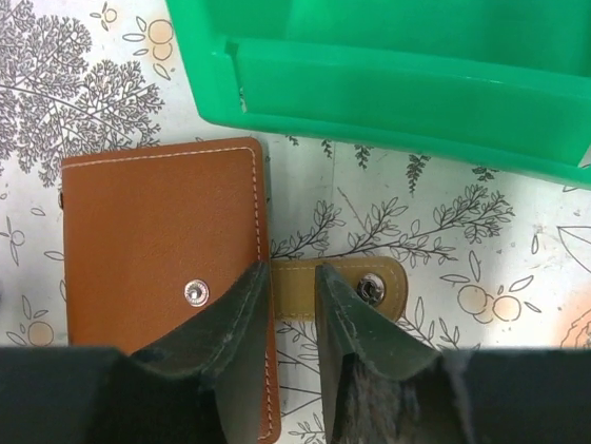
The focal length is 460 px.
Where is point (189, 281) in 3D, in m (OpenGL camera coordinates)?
(-0.036, -0.020, -0.154)

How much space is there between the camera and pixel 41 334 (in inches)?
7.40

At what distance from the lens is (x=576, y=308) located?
0.14m

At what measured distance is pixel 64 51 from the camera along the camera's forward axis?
18.6cm

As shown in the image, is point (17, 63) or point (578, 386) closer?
point (578, 386)

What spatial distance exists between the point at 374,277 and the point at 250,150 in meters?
0.06

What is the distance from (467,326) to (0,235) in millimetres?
190

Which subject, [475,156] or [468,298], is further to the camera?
[468,298]

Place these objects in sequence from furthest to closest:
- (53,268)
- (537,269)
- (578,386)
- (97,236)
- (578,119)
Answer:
1. (53,268)
2. (97,236)
3. (537,269)
4. (578,119)
5. (578,386)

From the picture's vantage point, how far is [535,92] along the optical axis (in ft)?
0.33

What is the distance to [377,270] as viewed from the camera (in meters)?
0.15

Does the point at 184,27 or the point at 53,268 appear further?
the point at 53,268

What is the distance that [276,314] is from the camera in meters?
0.16

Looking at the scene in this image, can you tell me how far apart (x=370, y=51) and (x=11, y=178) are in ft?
0.54

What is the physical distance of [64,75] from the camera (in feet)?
0.61

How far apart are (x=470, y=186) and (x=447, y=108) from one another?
0.144 ft

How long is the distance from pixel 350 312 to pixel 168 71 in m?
0.12

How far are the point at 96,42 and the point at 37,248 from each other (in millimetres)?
88

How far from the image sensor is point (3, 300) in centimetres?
19.3

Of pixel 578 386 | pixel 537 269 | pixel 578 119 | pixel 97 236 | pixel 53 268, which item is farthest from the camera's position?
pixel 53 268

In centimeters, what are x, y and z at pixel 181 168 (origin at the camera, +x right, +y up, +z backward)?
(-3.9, 1.8, -15.6)

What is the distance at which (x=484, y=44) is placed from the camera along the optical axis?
0.472ft

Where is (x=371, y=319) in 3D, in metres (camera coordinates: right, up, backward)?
(0.016, -0.020, -0.096)
